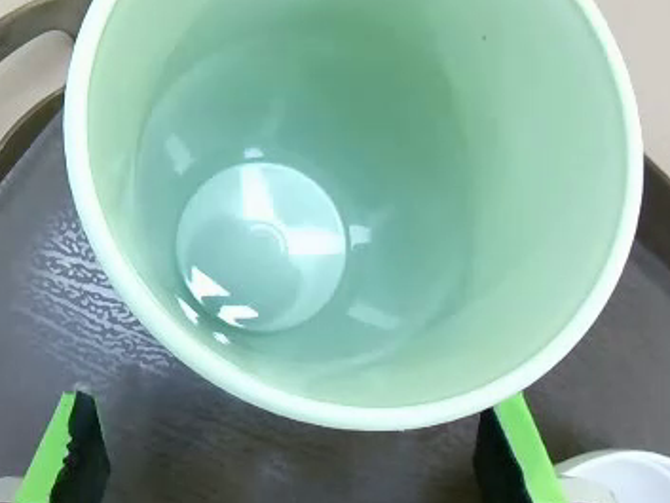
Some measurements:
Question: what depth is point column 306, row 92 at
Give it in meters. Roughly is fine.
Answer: I'd estimate 0.16 m.

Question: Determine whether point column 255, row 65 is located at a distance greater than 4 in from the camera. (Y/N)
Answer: Y

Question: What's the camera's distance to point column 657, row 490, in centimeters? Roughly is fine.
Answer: Depth: 22 cm.

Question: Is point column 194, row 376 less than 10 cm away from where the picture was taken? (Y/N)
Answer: N

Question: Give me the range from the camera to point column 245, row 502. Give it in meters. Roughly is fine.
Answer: Somewhere near 0.24 m.

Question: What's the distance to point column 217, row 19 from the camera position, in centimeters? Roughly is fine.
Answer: 13 cm or so.

